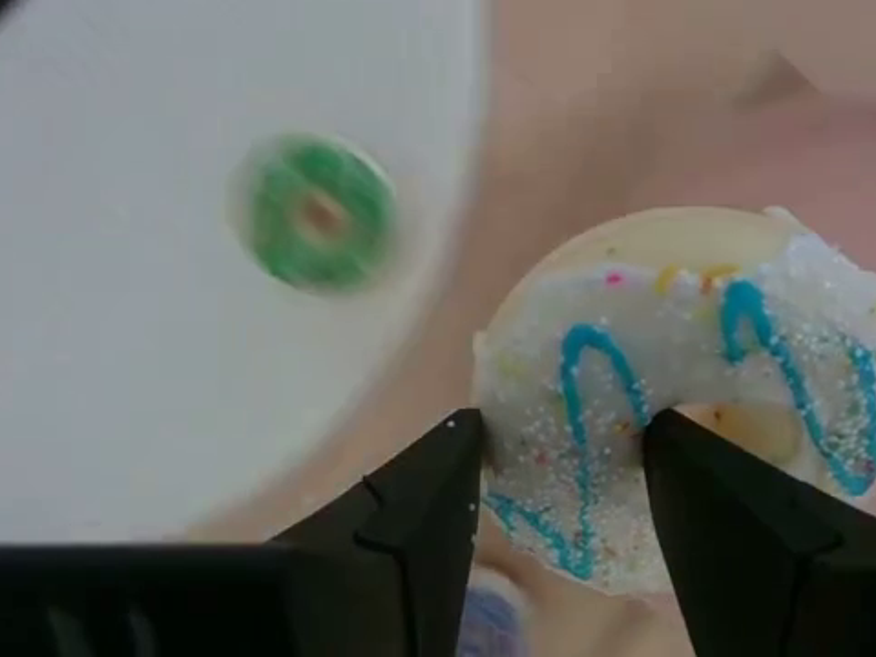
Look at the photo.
If you cut the photo vertically between the small greenish donut located at (320, 201) and the white donut located at (698, 307), would the white donut located at (698, 307) be on the right-hand piece?

yes

If the small greenish donut located at (320, 201) were picked up and set down right beside the white donut located at (698, 307), would it have moved mostly away from the camera or toward the camera?

toward the camera

If a cursor that belongs on the small greenish donut located at (320, 201) sat on the white donut located at (698, 307) instead, which way would it be off, left or right?

right

Reading the image from its top edge downward, does the small greenish donut located at (320, 201) come after the white donut located at (698, 307)?

no

